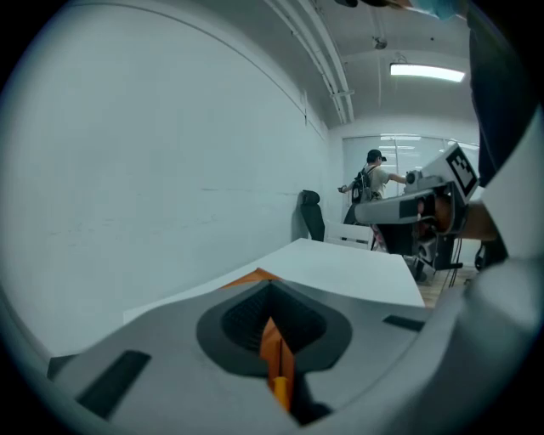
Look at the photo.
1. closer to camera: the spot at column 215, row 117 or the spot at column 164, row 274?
the spot at column 164, row 274
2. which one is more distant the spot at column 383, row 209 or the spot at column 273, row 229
the spot at column 273, row 229
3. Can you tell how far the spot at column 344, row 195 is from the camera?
2.40 m
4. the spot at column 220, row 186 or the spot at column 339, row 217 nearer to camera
the spot at column 220, row 186
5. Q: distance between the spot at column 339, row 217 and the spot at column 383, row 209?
2.72 m
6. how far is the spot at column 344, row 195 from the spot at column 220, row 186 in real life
2.51 m
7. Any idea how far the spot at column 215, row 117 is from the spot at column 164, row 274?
0.79 m
